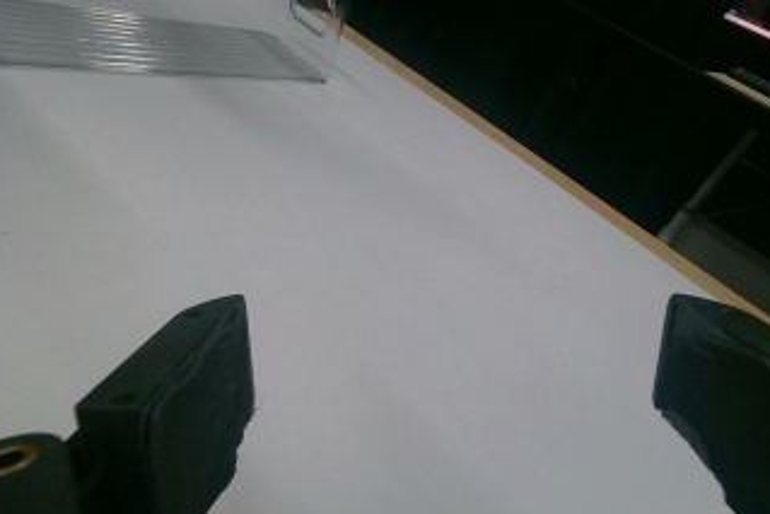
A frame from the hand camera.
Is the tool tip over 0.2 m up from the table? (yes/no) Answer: no
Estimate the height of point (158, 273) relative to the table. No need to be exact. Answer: 0.00 m
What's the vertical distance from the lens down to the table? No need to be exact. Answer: 0.15 m
